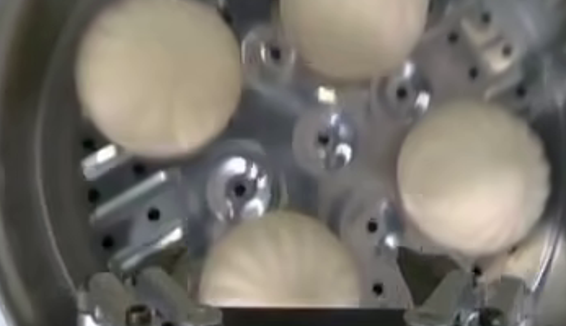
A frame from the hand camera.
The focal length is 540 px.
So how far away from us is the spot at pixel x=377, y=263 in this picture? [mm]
around 276 millimeters
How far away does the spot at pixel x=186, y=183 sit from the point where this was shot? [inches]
around 10.4 inches
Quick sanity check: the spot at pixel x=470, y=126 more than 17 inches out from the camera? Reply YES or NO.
NO
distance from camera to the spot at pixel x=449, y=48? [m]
around 0.292 meters
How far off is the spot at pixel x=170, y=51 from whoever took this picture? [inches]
around 8.6 inches
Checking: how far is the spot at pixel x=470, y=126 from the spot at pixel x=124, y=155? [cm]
around 16.7 centimeters
